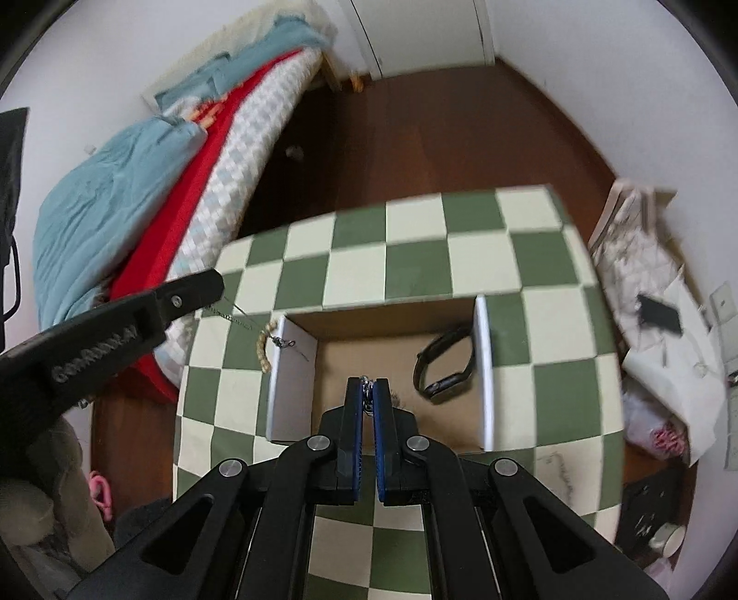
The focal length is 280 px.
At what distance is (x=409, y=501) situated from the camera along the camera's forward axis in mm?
66

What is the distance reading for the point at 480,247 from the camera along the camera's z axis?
303mm

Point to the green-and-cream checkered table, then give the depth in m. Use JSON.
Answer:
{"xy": [415, 249], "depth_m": 0.328}

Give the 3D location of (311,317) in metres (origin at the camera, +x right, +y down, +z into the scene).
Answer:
(-0.052, 0.004, 0.263)

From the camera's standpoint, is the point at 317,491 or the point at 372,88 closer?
the point at 317,491

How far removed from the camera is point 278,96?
2.590 ft

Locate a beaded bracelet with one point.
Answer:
[262,351]

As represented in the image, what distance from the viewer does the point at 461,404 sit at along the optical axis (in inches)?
9.64

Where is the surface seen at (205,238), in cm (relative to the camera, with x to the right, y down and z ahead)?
(-33.0, -15.4, 50.0)

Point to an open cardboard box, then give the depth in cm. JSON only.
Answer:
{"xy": [332, 323], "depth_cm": 27.0}

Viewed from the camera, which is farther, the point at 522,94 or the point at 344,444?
the point at 522,94

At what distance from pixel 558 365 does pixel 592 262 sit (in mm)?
512

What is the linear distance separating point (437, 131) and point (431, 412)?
1265 millimetres

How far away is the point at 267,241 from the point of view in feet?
1.380

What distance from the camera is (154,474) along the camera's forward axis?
2.720ft

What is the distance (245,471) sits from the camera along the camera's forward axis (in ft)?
0.204

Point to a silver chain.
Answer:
(367, 393)

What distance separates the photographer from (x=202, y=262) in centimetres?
48.3

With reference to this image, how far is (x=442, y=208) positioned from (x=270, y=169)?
1.344m

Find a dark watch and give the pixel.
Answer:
[445,369]

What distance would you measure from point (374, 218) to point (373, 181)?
78.5 centimetres
